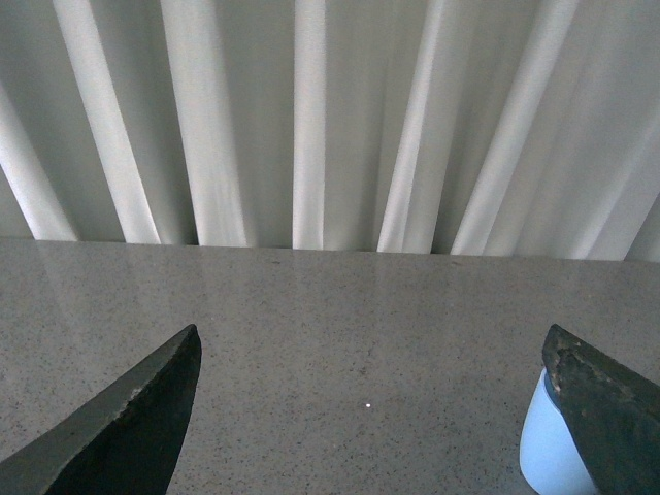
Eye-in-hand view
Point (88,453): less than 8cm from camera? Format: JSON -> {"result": true}
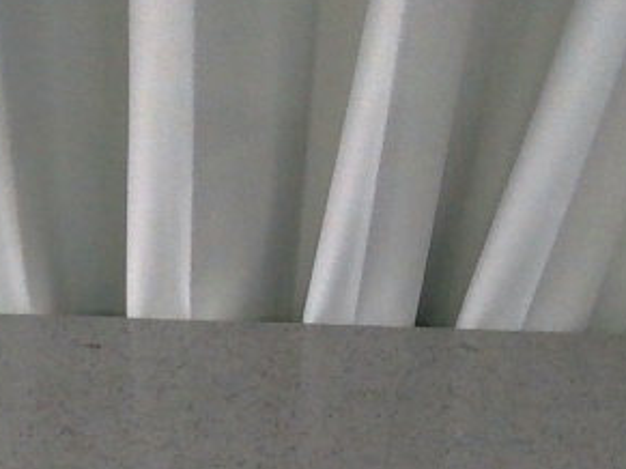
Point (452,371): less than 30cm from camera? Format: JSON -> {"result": false}
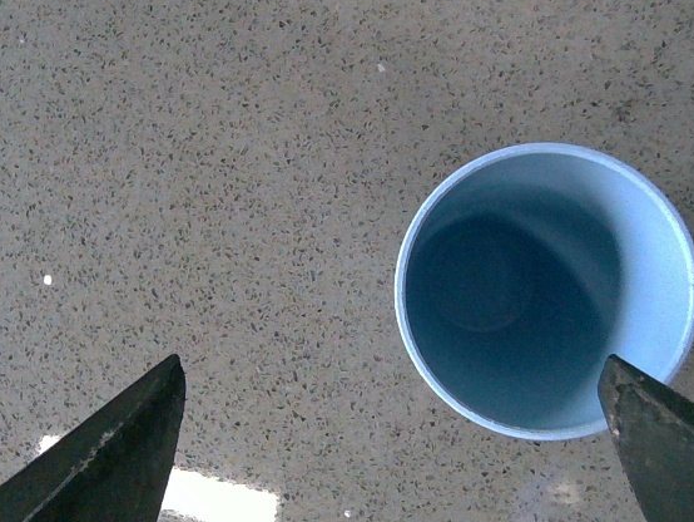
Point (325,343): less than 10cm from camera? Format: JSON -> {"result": false}
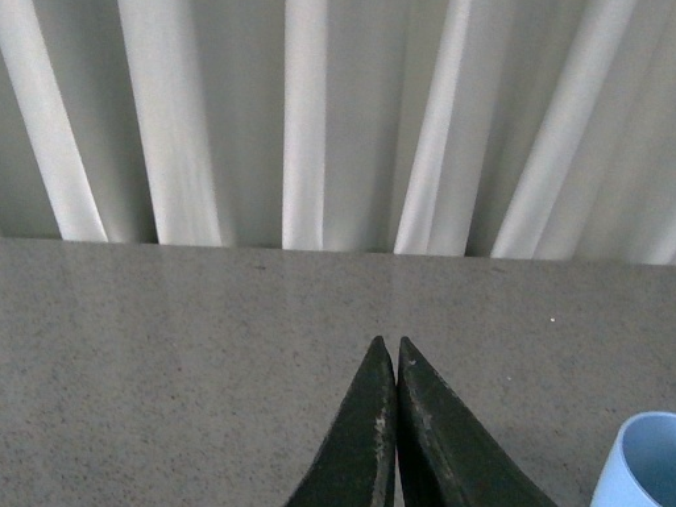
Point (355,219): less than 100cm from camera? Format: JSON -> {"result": true}
